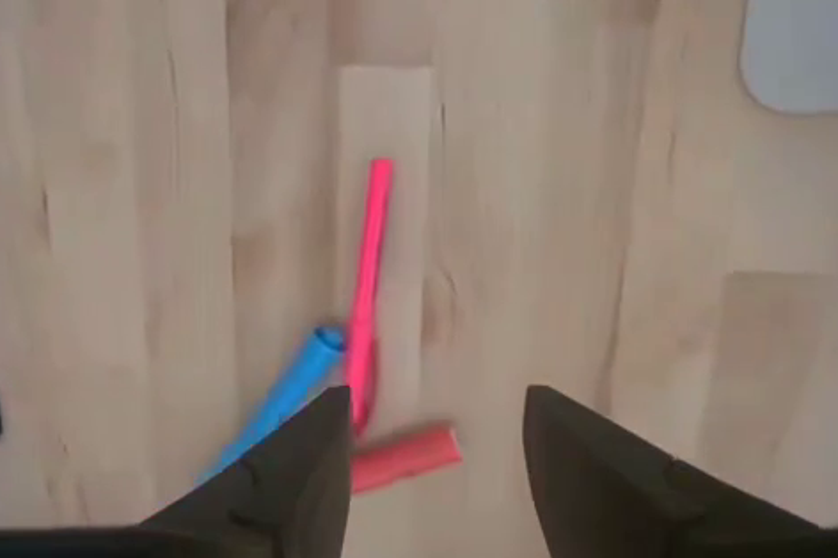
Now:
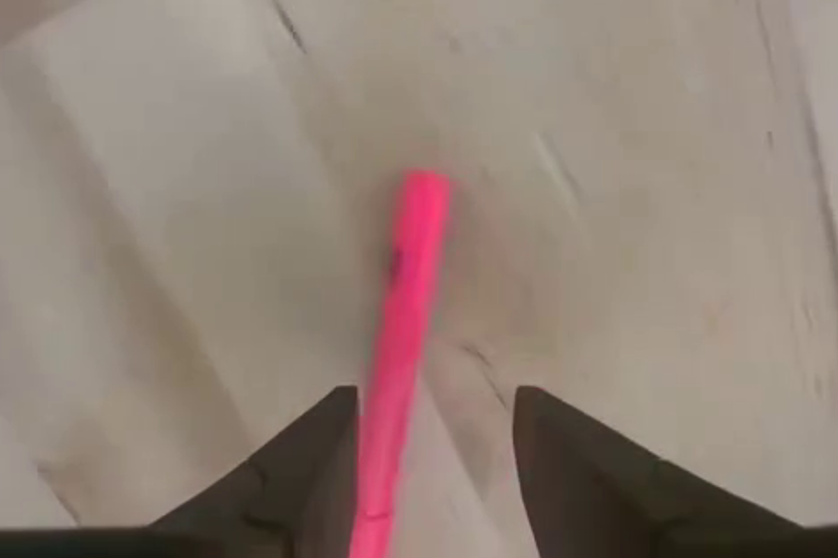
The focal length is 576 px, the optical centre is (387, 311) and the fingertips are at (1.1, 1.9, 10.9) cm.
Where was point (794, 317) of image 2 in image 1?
[591, 323]
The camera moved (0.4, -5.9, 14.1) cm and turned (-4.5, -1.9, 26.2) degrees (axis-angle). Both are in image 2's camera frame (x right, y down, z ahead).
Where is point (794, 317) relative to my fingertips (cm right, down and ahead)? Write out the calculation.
Same point in image 1: (591, 323)
Lens distortion: small
Corrected for the turn = (591, 323) rotated by (4.5, 1.9, -26.2) degrees = (587, 182)
Disparity in x = 587 - 794 = -207 px
Pixels from centre = 587 - 387 = 200 px
Depth = (focal length * move right - pixels from centre * move ahead) / disparity = (576 * 0.4 - 200 * 14.1) / (-207) = (230.4 - 2820) / (-207) = -2589.6 / (-207) = 12.5 cm
Right of the camera: about 9.0 cm
Down from the camera: about 0.1 cm
Offset = (right, down, depth) - fingertips = (9.0, 0.1, 12.5) - (1.1, 1.9, 10.9) = (7.9, -1.8, 1.6) cm
Between the fingers? no
